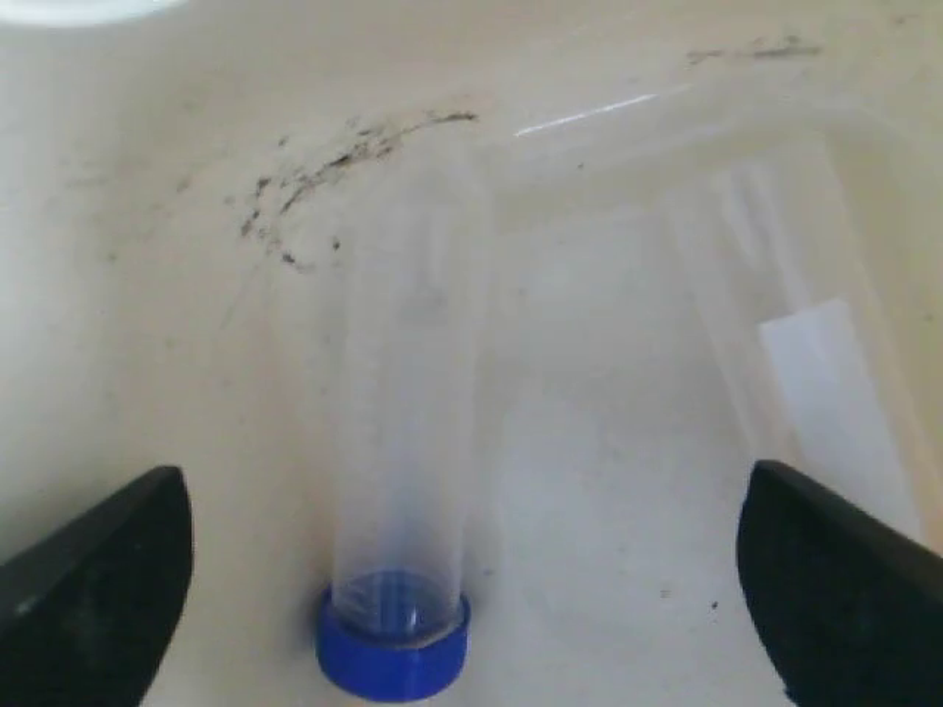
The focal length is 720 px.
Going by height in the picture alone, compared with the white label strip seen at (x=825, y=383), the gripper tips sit lower.
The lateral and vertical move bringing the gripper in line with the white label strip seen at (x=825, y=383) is 7 cm right and 1 cm up.
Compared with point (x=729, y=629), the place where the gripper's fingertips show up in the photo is higher.
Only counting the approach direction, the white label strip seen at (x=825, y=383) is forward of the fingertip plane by 3 cm.
